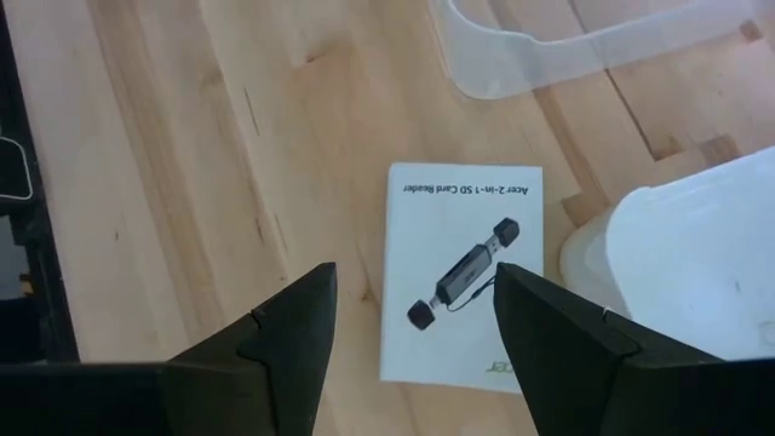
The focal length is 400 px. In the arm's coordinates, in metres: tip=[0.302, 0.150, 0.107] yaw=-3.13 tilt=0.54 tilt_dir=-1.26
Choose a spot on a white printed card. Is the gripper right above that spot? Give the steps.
White printed card: pixel (460, 273)
Going straight down, the gripper lands at: (438, 283)
Offset right in the picture ≈ 0.012 m
Offset up in the picture ≈ 0.006 m
Picture right, in the arm's axes = (cos(yaw), sin(yaw)) = (cos(-3.13), sin(-3.13)) = (-1.000, -0.012)
Picture up, in the arm's axes = (-sin(yaw), cos(yaw)) = (0.012, -1.000)
Move = offset right · picture right + offset up · picture up = 0.012 · (-1.000, -0.012) + 0.006 · (0.012, -1.000) = (-0.012, -0.006) m
Goal = tip + move = (0.302, 0.150) + (-0.012, -0.006) = (0.290, 0.144) m
Length of the move = √((-0.012)² + (-0.006)²) = 0.013 m
Lined up (within 0.02 m)? 0.013 < 0.02, so yes
